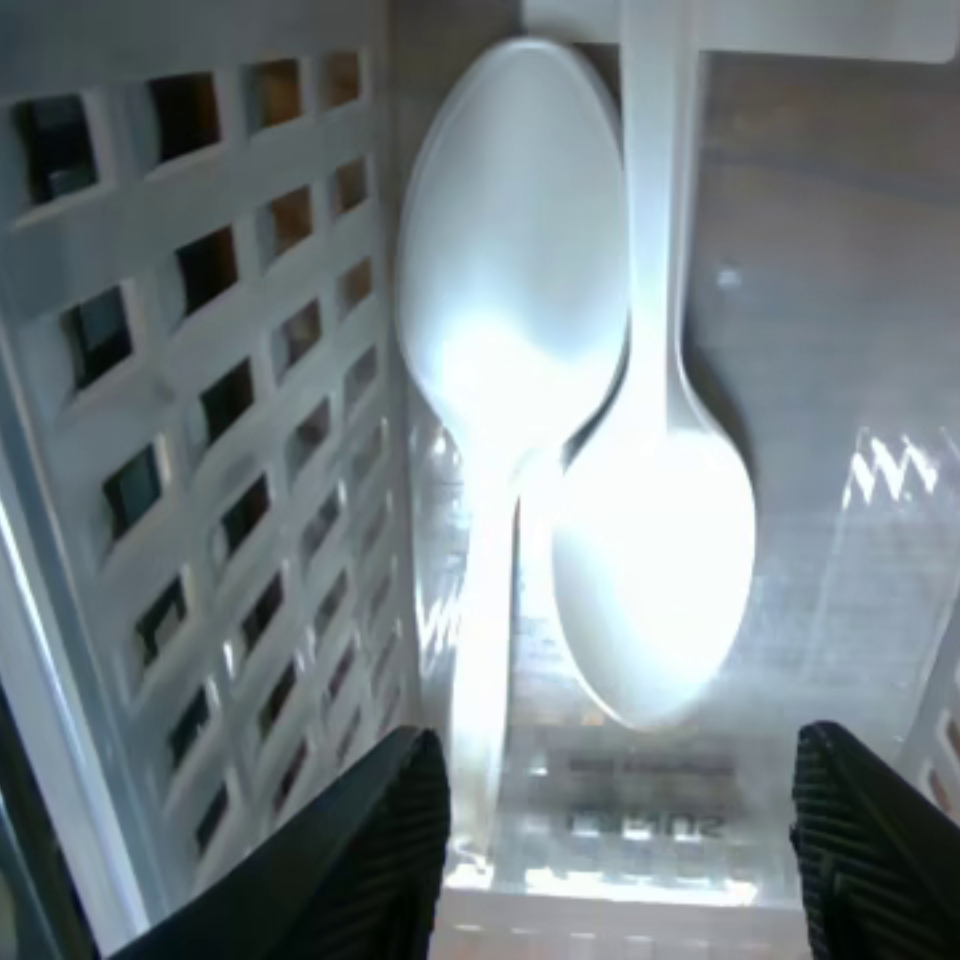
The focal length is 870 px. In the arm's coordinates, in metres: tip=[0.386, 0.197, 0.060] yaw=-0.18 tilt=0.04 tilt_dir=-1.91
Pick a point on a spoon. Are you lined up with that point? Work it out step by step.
Spoon: at (657, 497)
Going straight down, the gripper lands at: (609, 521)
Offset right in the picture ≈ 0.008 m
Offset up in the picture ≈ 0.004 m
Picture right, in the arm's axes = (cos(yaw), sin(yaw)) = (cos(-0.18), sin(-0.18)) = (0.984, -0.179)
Picture up, in the arm's axes = (-sin(yaw), cos(yaw)) = (0.179, 0.984)
Move = offset right * picture right + offset up * picture up = 0.008 * (0.984, -0.179) + 0.004 * (0.179, 0.984) = (0.009, 0.003) m
New position = tip + move = (0.386, 0.197) + (0.009, 0.003) = (0.395, 0.200) m
Distance to move = sqrt(0.009^2 + 0.003^2) = 0.009 m
Lined up (within 0.02 m)? 0.009 < 0.02, so yes
